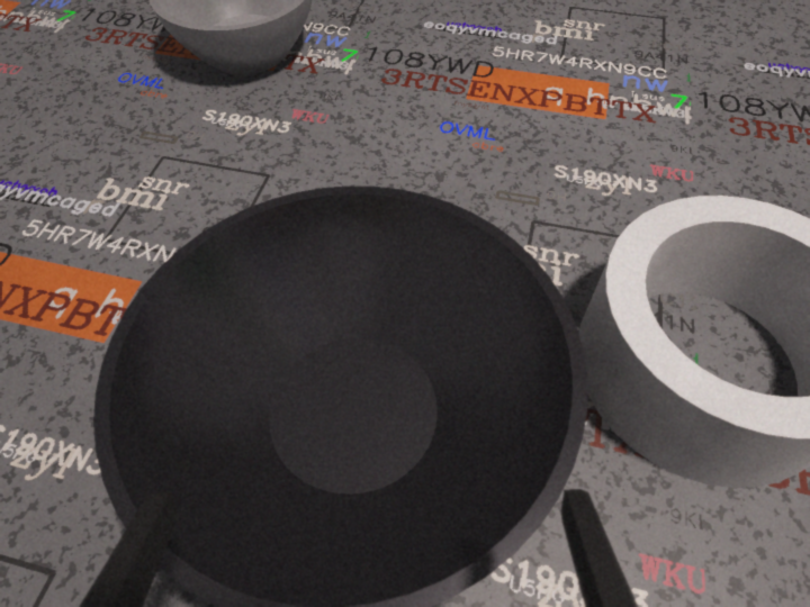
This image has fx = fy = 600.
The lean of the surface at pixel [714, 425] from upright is 0°.
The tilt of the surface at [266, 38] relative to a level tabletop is 71°.
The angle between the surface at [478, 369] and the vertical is 49°.
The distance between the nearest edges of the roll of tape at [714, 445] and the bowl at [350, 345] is 1.4cm.
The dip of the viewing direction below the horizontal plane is 55°.
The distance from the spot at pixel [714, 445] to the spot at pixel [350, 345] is 14.2cm.
